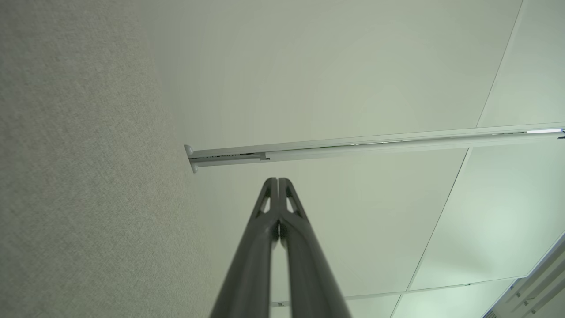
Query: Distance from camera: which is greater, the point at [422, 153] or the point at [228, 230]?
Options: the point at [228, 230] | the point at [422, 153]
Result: the point at [228, 230]
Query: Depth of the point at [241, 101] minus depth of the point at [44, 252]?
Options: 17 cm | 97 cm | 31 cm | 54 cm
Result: 54 cm
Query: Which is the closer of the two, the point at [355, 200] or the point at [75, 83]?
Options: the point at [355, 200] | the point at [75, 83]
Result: the point at [75, 83]
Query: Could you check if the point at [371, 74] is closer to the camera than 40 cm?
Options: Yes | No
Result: No
